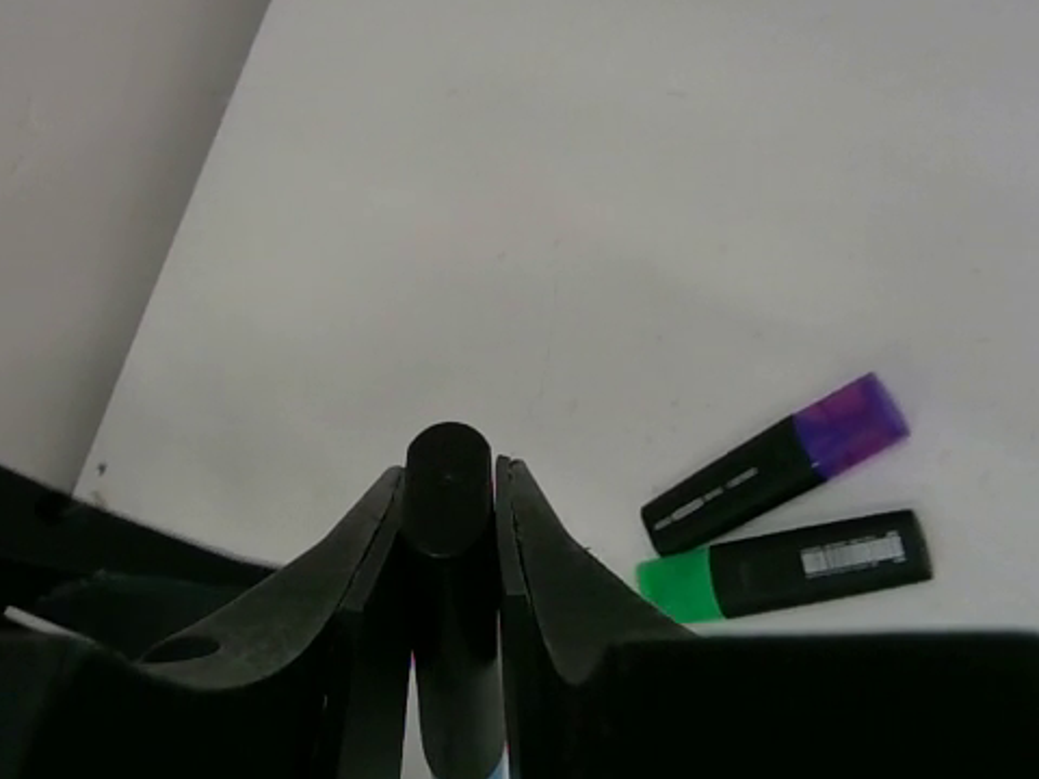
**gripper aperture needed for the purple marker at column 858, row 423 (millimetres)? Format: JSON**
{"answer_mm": 24}

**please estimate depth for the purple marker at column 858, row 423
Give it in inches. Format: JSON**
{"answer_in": 11.5}

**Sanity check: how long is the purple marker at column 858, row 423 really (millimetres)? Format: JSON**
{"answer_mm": 102}

